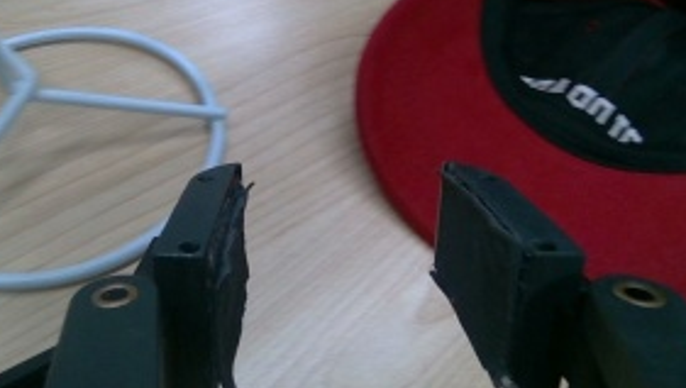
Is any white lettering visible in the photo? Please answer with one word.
Yes
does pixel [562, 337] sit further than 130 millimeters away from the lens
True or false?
False.
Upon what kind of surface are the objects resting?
The objects are resting on a light surface with a wood-grain pattern.
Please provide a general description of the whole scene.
Two dark gripper fingers extend into the view from the bottom, above a light surface with a wood-grain pattern. At the upper right lies a cap with a red brim and a dark section bearing white lettering. At the left is a pale blue-grey, ring-shaped object with bars meeting its rim.
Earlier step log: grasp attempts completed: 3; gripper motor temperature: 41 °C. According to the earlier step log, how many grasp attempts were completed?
The log states that 3 grasp attempts were completed.
